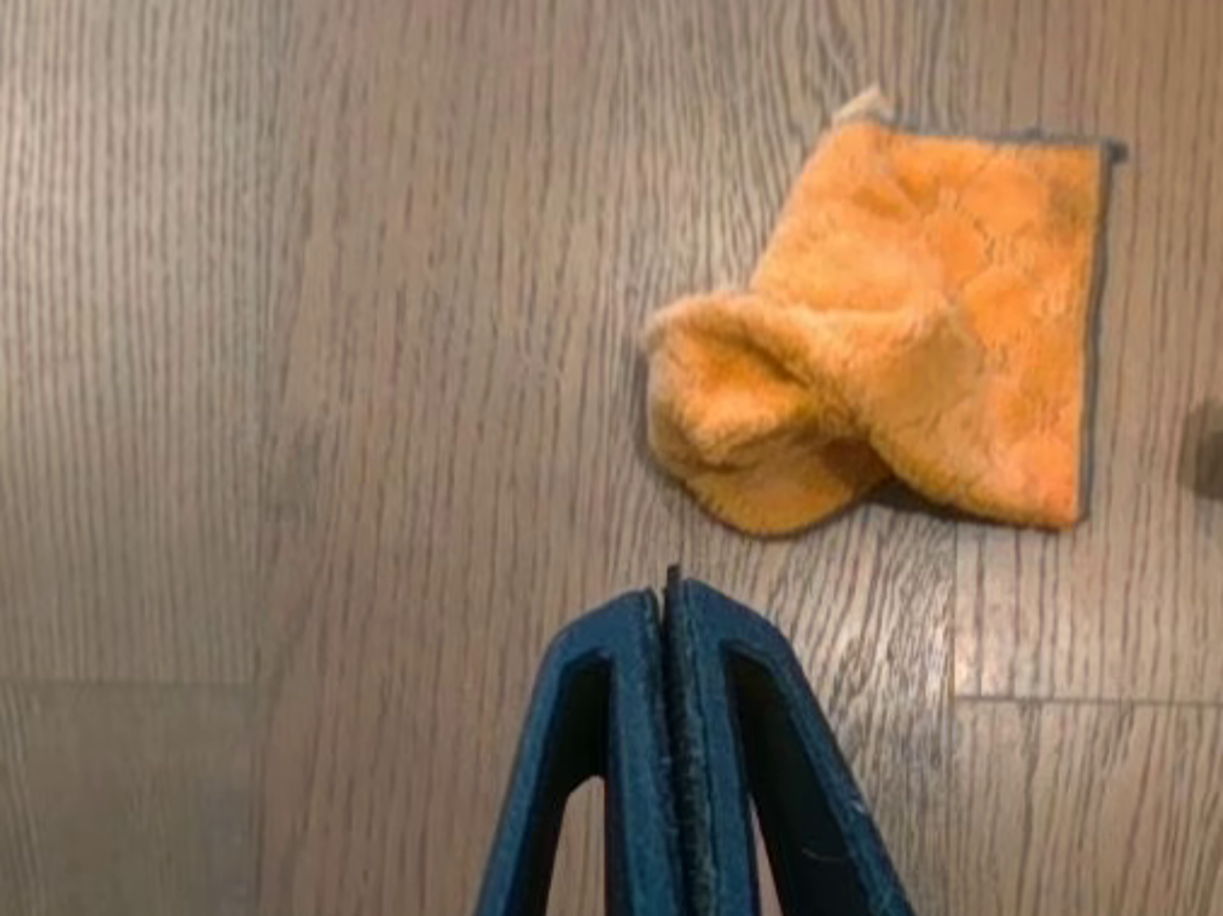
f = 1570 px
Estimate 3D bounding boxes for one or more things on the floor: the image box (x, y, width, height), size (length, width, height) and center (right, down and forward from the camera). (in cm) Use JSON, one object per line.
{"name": "orange cloth", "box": [645, 94, 462, 440], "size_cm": [16.0, 15.0, 6.6], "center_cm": [9.5, -4.9, 56.0]}

